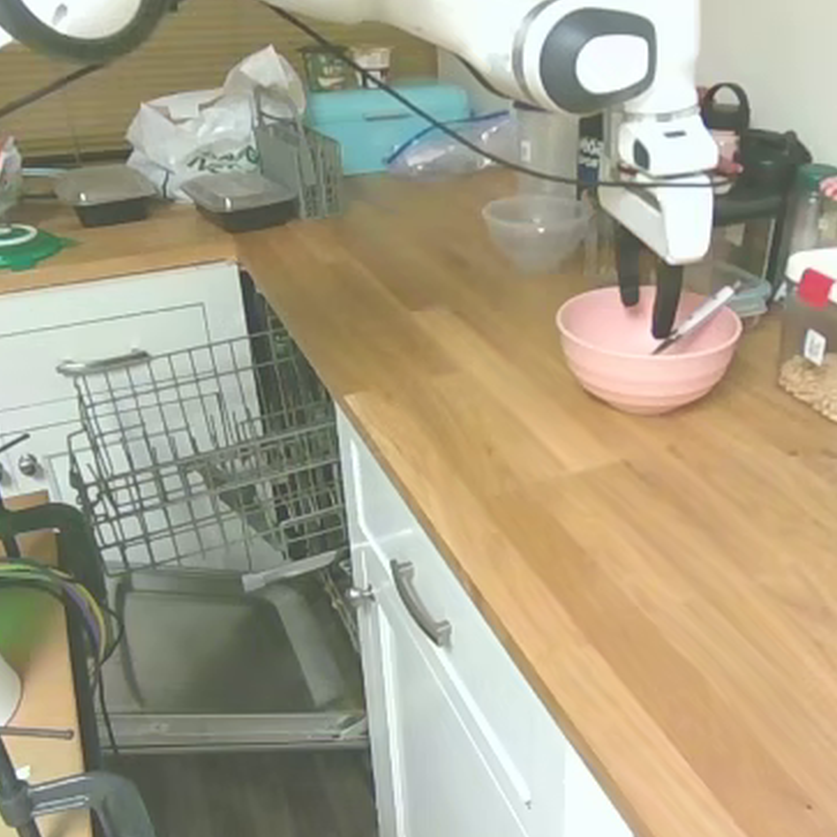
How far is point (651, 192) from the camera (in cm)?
82.7
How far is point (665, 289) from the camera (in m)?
0.86
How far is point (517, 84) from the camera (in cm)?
77.5
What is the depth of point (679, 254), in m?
0.80
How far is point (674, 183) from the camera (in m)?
0.78
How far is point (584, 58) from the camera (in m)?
0.72
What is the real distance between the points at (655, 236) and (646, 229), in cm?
2.3
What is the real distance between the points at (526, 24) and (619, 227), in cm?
25.5
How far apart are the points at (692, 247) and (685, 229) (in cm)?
1.9
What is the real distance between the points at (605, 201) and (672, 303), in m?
0.15
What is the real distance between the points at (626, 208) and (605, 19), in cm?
21.0
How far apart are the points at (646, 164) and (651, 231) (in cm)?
7.3
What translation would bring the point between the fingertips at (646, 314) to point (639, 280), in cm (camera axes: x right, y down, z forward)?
-0.4, -4.0, 2.3
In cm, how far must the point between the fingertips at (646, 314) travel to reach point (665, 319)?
5.3
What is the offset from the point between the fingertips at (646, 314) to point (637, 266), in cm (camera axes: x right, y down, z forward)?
-0.8, -5.4, 1.4
